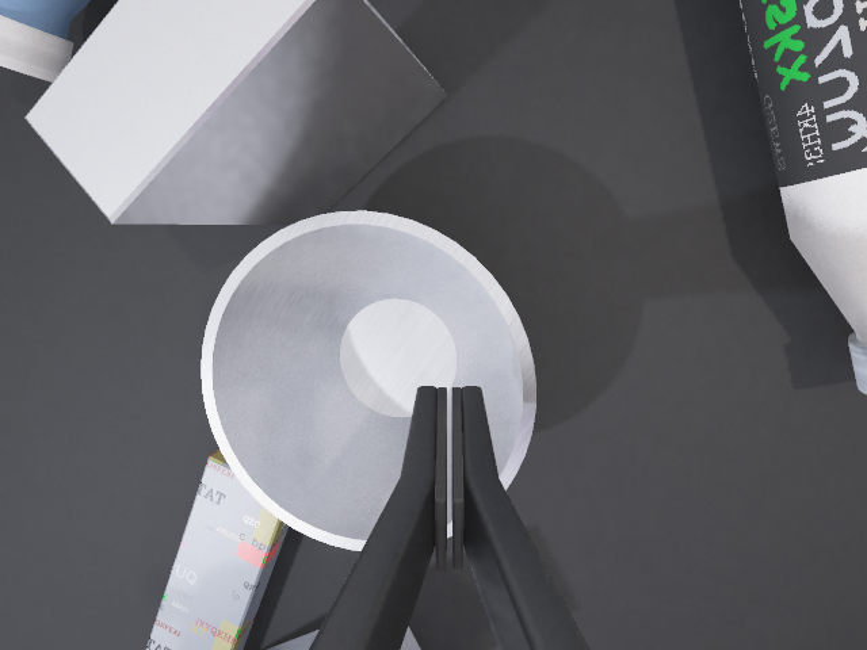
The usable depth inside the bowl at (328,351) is 3.9 cm.
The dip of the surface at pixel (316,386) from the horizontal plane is 53°.
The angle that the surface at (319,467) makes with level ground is 58°.
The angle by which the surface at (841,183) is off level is 45°.
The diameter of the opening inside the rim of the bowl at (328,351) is 8.8 cm.
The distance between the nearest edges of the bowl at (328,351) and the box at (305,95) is 0.5 cm.
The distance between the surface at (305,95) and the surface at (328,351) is 9.7 cm.
